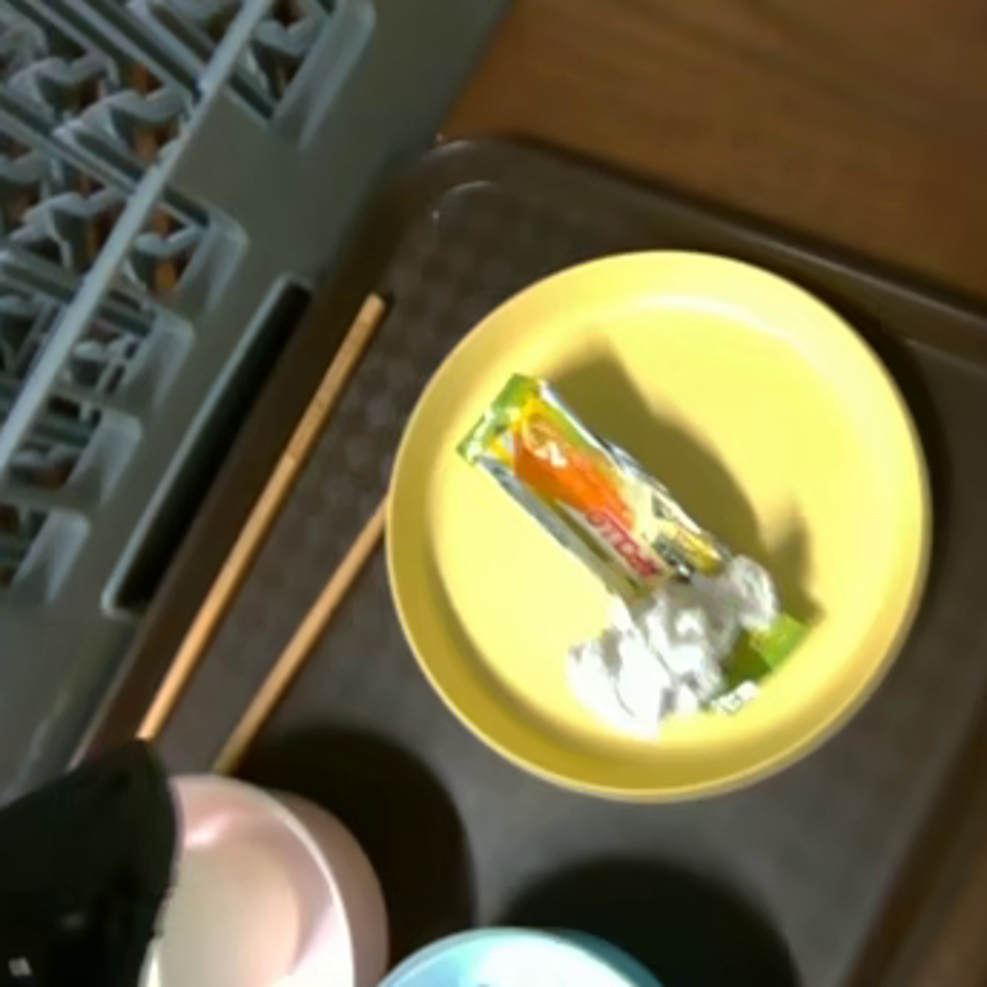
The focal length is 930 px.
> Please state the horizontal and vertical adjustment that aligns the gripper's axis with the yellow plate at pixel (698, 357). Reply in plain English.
Go 3.5 cm right and 2.8 cm down.
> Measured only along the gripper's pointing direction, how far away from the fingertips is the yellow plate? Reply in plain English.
24.9 cm more.
